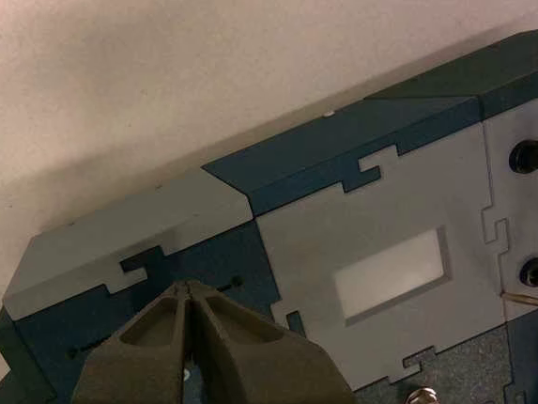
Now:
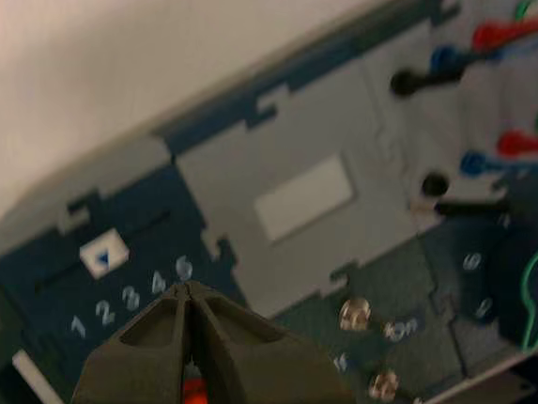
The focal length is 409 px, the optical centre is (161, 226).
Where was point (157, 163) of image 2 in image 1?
[236, 222]
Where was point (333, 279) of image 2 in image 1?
[406, 364]
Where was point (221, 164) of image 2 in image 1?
[307, 229]
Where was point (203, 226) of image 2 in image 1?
[275, 297]
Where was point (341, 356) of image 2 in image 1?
out of view
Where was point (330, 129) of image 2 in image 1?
[434, 199]
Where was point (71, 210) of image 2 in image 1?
[126, 268]
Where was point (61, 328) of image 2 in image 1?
hidden
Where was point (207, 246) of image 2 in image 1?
[276, 320]
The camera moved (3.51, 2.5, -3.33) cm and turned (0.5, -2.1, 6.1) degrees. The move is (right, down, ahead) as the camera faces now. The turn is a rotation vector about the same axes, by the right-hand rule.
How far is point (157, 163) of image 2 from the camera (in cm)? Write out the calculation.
Match in image 1: (236, 222)
Lens distortion: small
Corrected for the turn = (236, 222) rotated by (-0.5, 2.1, -6.1) degrees = (251, 217)
Disparity in x = 251 - 157 = 94 px
Pixels from centre = 251 - 161 = 90 px
Depth = (focal length · move right - pixels from centre · move ahead) / disparity = (409 · 3.51 - 90 · (-3.33)) / 94 = (1435.59 - (-299.7)) / 94 = 1735.29 / 94 = 18.5 cm
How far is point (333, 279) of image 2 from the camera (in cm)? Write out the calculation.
Match in image 1: (406, 364)
Lens distortion: small
Corrected for the turn = (406, 364) rotated by (-0.5, 2.1, -6.1) degrees = (442, 343)
Disparity in x = 442 - 333 = 109 px
Pixels from centre = 442 - 161 = 281 px
Depth = (focal length · move right - pixels from centre · move ahead) / disparity = (409 · 3.51 - 281 · (-3.33)) / 109 = (1435.59 - (-935.73)) / 109 = 2371.32 / 109 = 21.8 cm
